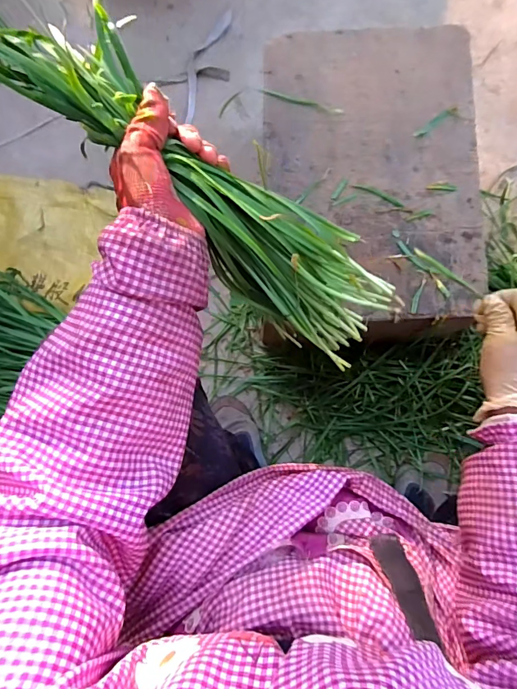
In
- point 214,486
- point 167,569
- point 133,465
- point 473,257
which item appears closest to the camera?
point 133,465

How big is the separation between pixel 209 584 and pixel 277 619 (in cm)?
7.0

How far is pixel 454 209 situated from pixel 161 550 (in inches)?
21.57

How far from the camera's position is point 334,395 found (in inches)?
27.08

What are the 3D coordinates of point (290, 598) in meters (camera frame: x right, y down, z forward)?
(0.025, 0.203, 0.323)

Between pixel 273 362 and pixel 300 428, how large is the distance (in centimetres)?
12.2

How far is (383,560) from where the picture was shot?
36.5cm

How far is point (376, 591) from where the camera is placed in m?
0.339

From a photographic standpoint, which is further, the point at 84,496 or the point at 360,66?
the point at 360,66

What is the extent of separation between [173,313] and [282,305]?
10.8 cm

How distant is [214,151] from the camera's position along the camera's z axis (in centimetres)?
33.3

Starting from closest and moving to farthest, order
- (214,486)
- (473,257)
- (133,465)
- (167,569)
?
(133,465) → (167,569) → (214,486) → (473,257)

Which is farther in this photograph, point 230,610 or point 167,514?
point 167,514

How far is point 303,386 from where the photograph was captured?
714mm

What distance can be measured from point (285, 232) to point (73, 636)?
31.3cm

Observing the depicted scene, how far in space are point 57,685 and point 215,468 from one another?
0.701 ft

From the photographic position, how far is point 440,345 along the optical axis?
67.0 cm

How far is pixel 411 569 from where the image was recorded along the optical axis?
365 millimetres

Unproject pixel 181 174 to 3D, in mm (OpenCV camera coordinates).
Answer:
(-59, -128, 316)

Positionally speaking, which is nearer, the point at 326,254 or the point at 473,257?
the point at 326,254

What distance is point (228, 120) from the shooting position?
815 millimetres

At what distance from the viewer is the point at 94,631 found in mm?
235

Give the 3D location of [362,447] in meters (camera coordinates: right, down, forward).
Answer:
(0.176, 0.176, 0.699)
